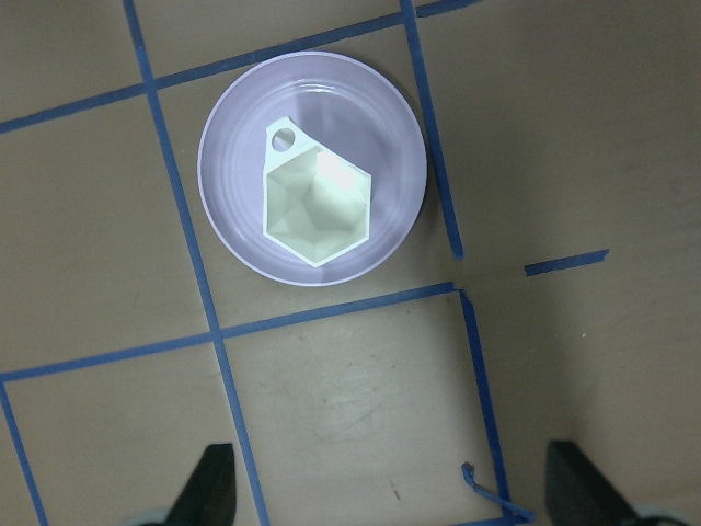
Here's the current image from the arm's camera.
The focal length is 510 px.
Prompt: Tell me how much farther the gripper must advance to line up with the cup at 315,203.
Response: 0.281 metres.

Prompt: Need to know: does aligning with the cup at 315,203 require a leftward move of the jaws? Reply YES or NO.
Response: YES.

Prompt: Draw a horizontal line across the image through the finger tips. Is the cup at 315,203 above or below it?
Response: Above.

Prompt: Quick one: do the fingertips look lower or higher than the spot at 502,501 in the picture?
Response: Higher.

